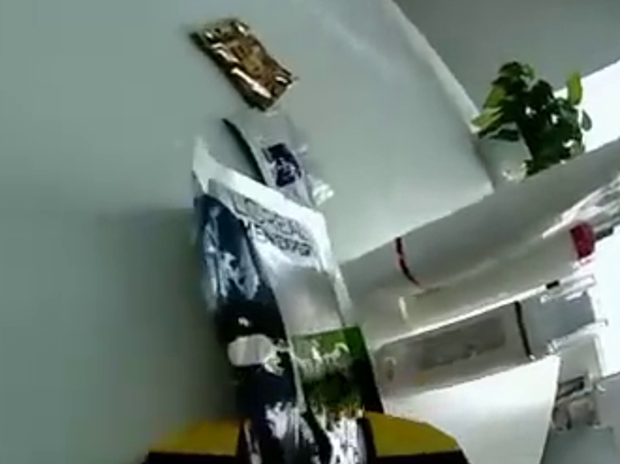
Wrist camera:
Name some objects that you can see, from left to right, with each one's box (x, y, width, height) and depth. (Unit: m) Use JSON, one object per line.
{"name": "brown snack packet", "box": [192, 19, 103, 92], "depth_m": 0.212}
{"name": "clear plastic packet", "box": [224, 109, 109, 100], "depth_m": 0.209}
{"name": "green potted plant", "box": [473, 62, 119, 115], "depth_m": 0.851}

